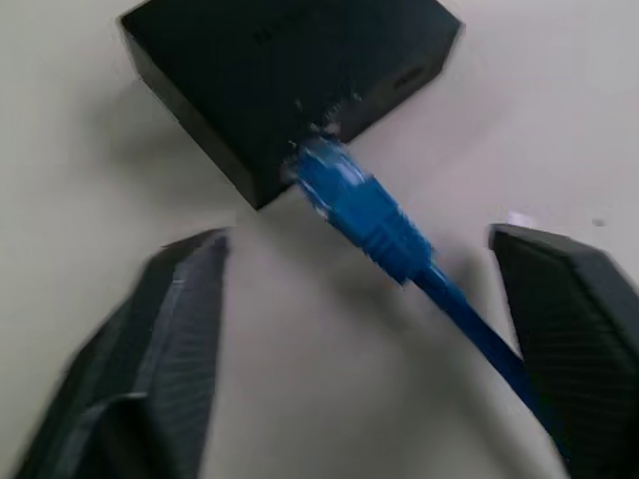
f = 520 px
the small flat matte-black plastic box at (293, 35) depth - 11 centimetres
measured depth of point (227, 46) - 10 centimetres
point (430, 371) depth estimate - 10 centimetres
